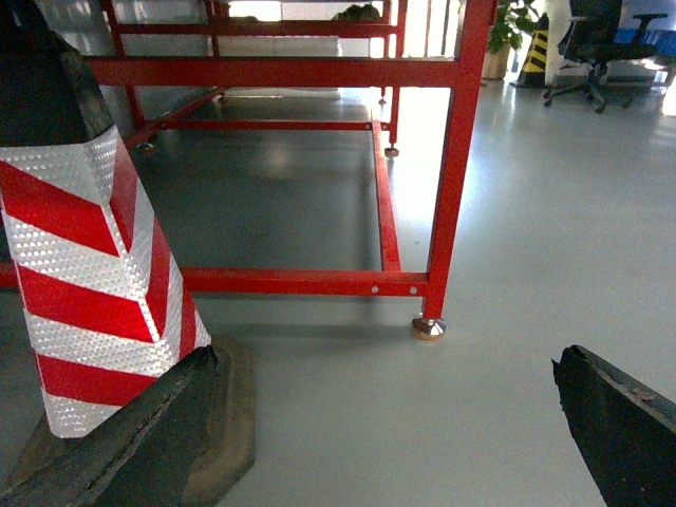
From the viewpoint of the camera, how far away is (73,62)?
43.6 centimetres

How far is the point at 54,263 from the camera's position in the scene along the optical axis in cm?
50.1

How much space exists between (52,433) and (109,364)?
0.205 meters

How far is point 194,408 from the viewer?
8.7 centimetres

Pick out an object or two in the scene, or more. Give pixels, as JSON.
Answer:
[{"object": "office chair", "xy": [597, 43]}]

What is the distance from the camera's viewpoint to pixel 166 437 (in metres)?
0.077

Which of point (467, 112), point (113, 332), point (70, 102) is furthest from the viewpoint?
point (467, 112)

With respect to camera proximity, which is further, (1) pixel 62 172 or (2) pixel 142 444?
(1) pixel 62 172

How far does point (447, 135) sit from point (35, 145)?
596mm

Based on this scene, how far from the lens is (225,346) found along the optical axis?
2.872 ft

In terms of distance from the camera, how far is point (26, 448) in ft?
2.204

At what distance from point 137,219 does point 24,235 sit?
12.3cm

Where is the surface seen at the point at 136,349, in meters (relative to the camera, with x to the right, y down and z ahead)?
(-0.277, 0.115, 0.562)

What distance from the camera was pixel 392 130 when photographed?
219.9 cm

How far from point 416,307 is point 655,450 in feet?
3.120

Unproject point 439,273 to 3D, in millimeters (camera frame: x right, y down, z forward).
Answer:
(197, 22, 886)

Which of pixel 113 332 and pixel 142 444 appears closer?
pixel 142 444

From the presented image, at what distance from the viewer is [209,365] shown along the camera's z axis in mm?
96
